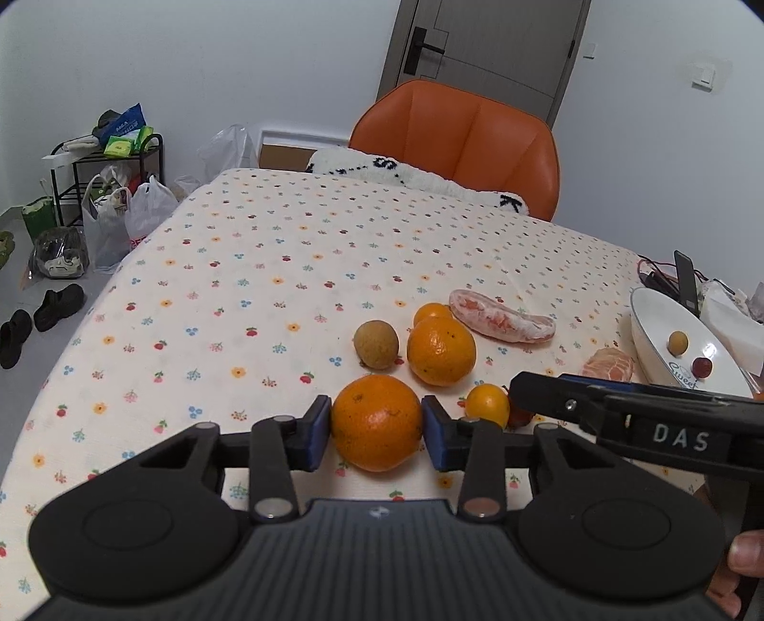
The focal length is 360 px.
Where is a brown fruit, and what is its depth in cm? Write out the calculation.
Location: (375, 341)
Edge pixels: (356, 352), (397, 338)
Apparent span = sqrt((397 - 356)^2 + (352 - 338)^2) = 43 px
Actual span ≈ 2.4 cm
Depth = focal length * actual span / apparent span = 360 * 2.4 / 43 = 20.1 cm
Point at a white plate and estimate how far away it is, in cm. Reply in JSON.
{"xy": [656, 315], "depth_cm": 31.1}
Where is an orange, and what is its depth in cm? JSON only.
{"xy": [375, 412], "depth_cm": 13.4}
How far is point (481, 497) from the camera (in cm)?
6.3
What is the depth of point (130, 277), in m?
0.214
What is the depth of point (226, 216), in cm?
30.9
